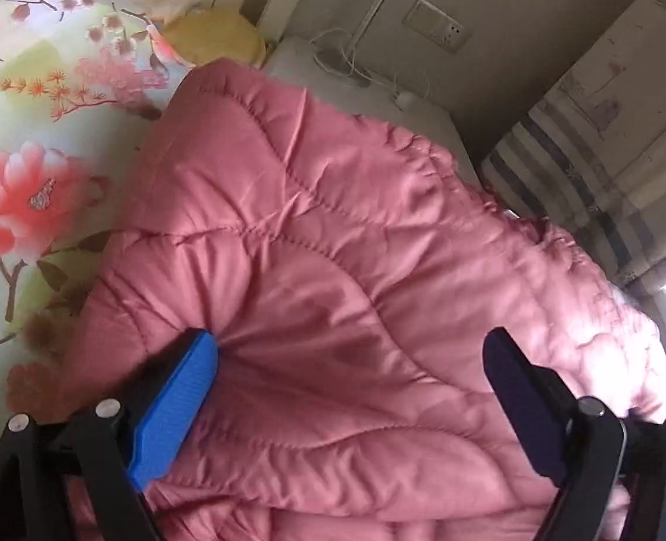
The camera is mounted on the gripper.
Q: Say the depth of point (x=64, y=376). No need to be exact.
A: 8 centimetres
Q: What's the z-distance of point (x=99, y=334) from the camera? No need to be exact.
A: 9 centimetres
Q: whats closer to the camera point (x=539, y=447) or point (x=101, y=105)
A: point (x=539, y=447)
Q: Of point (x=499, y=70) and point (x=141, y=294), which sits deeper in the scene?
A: point (x=499, y=70)
